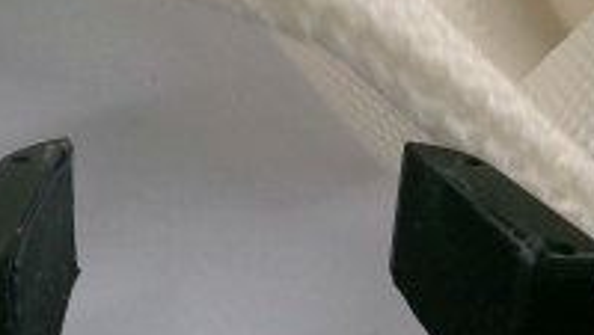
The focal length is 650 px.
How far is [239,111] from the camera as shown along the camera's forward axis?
212 millimetres

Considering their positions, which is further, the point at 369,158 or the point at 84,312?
the point at 369,158

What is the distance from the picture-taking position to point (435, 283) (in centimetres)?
9.9

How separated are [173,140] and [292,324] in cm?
6.6

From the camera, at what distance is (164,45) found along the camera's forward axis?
208mm

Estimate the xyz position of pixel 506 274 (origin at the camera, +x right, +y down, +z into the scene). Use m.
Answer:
(0.025, 0.013, 0.083)

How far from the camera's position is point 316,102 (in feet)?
0.750

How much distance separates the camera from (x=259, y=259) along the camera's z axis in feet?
0.637

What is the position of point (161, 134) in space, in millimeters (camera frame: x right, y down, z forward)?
(-42, -10, 194)

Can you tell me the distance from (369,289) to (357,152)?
0.047 meters

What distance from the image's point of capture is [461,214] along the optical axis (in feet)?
0.307

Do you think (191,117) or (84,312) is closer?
(84,312)

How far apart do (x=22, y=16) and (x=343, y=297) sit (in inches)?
5.18

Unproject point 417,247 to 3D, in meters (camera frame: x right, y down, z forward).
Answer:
(0.018, 0.013, 0.105)

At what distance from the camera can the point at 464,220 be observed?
0.305 feet

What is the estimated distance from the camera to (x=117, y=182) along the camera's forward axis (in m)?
0.182

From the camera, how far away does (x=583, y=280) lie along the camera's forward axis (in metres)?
0.081

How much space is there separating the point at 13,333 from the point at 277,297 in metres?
0.126

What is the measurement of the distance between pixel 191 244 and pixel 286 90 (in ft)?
0.222

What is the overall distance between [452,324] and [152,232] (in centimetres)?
10.7
